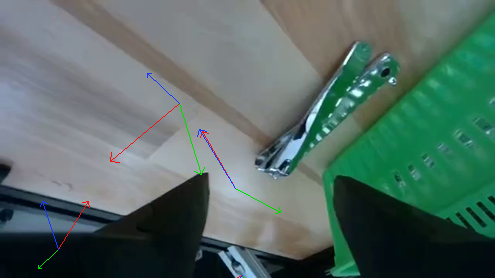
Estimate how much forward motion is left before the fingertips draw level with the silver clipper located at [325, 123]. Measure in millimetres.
15

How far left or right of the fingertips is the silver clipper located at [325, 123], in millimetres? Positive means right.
+25

